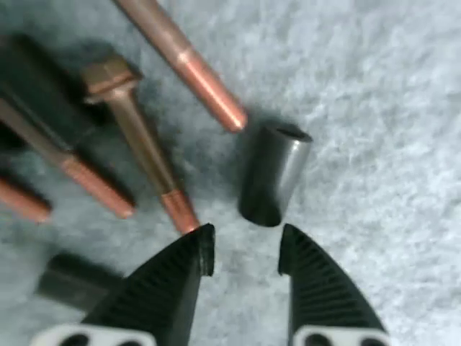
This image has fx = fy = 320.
- distance from the table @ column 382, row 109 to the sleeve @ column 273, row 175 (centimetres): 4.3
- true width of the sleeve (centimetres): 2.0
- real length of the sleeve (centimetres): 3.7
